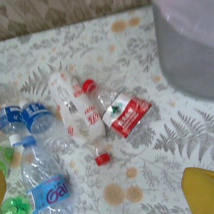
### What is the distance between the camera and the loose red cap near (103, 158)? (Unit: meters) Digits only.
0.351

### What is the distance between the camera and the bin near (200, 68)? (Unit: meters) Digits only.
0.258

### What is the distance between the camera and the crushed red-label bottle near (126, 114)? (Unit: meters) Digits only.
0.349

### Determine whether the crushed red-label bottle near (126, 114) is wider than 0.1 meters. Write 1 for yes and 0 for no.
0

